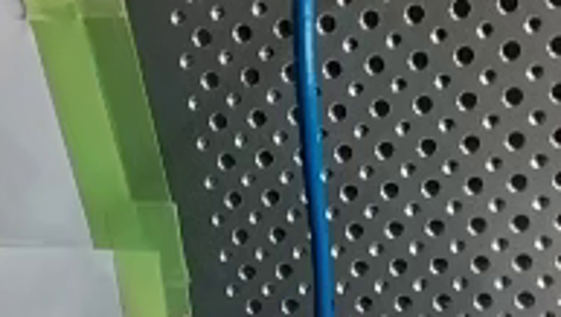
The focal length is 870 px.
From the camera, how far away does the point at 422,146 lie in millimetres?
409

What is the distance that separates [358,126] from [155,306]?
6.09 inches

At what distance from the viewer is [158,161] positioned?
447mm

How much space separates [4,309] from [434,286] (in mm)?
250

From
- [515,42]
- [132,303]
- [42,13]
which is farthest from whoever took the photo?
[132,303]

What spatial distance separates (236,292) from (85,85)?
0.128 meters

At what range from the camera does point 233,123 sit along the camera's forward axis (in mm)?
429

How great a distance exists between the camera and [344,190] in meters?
0.425

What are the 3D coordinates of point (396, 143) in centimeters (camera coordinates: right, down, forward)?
(5.4, -0.7, 41.0)

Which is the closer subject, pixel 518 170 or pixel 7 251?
pixel 518 170

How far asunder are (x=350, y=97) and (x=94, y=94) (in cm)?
12.9

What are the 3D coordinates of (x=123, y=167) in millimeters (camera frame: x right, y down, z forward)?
(-80, 5, 454)

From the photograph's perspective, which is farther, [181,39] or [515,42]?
[181,39]

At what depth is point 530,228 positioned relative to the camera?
0.404 metres

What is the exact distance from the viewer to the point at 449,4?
38.5cm

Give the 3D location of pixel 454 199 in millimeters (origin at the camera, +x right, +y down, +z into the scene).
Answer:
(82, 19, 410)

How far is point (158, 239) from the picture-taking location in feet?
1.514

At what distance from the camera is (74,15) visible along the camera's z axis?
0.436 m

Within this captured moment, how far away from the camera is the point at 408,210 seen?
419 millimetres

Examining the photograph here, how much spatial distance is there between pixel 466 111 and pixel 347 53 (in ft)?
0.197

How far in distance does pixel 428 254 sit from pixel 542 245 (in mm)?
54

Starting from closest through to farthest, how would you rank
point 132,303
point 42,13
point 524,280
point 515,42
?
point 515,42 → point 524,280 → point 42,13 → point 132,303
